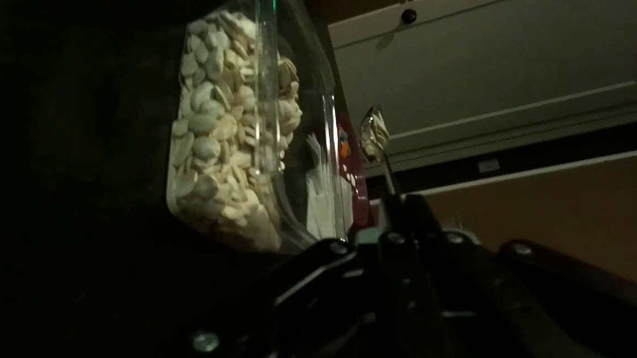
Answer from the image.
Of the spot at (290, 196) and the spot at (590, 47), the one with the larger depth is the spot at (590, 47).
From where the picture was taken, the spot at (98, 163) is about 0.2 m away.
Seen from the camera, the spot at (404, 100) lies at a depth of 2.2 m.
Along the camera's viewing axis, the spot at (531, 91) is 2.1 m out.
